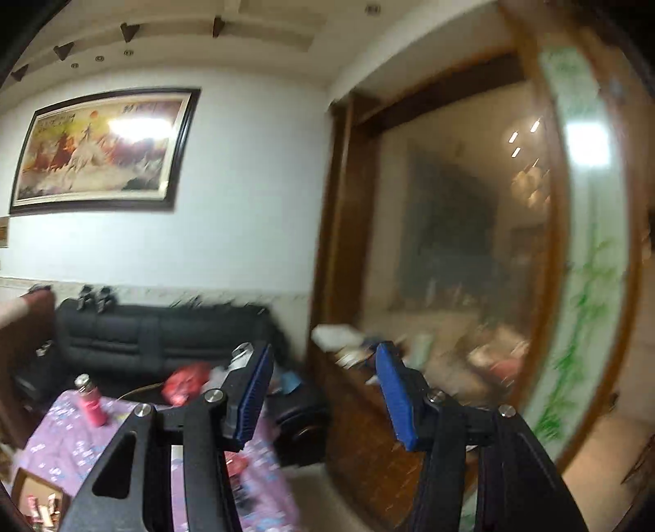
Input: I'm trying to figure out if the point at [125, 367] or the point at [500, 288] is closer to the camera. Which? Answer in a sentence.
Output: It's the point at [500, 288].
Input: Given the point at [261, 395] and the point at [380, 147], return the one farther from the camera. Answer in a sentence.
Output: The point at [380, 147], it's more distant.
Input: Give me the range from the camera to the point at [530, 223]. Answer in m. Answer in a sentence.
Output: It's roughly 0.620m from the lens.
Input: the depth at the point at [125, 152], in m? Tell me briefly.
Output: Close to 1.245m.
